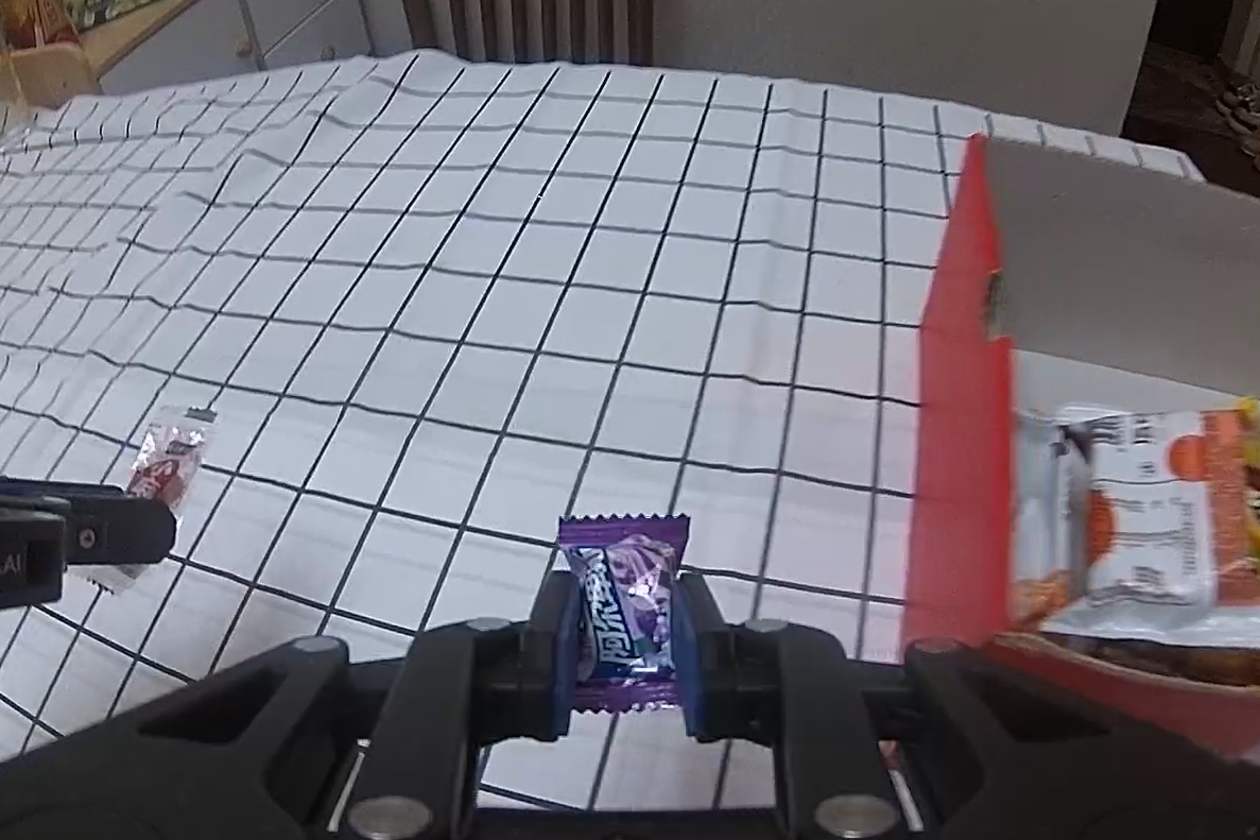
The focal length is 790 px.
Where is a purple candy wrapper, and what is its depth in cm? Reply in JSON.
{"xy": [622, 562], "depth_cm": 13.8}
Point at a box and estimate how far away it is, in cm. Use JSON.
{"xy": [1088, 278], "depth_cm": 29.5}
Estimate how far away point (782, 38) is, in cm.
110.2
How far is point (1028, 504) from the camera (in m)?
0.234
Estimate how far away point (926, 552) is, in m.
0.248
